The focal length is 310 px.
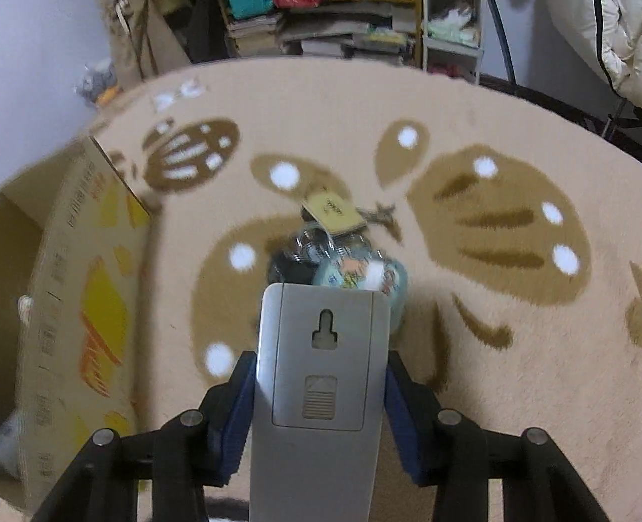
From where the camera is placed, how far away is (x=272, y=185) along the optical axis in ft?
0.837

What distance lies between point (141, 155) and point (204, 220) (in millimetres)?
157

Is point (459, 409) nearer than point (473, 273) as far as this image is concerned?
Yes

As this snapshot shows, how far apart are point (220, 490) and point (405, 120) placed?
1.150ft

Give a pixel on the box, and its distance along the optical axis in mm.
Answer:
(86, 308), 150 mm

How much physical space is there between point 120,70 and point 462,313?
1342 mm

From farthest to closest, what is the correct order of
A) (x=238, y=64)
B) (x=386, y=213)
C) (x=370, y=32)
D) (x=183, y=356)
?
(x=370, y=32) > (x=238, y=64) > (x=386, y=213) > (x=183, y=356)

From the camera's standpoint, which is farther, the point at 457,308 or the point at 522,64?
the point at 522,64

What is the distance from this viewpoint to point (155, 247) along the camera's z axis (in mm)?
239

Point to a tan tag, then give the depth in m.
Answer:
[332, 208], 0.221 m

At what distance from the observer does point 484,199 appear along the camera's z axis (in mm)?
221

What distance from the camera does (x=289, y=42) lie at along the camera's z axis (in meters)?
0.908

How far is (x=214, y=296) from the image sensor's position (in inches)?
8.32

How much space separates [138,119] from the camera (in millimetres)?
370

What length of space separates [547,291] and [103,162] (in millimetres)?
342

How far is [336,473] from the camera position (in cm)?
9.4

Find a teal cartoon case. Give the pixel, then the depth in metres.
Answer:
(360, 273), 0.181 metres

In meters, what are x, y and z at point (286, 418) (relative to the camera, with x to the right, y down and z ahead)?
(-0.013, 0.057, 0.100)

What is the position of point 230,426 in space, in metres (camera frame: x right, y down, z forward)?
(-0.025, 0.045, 0.072)

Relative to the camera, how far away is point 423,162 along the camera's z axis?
0.248 meters
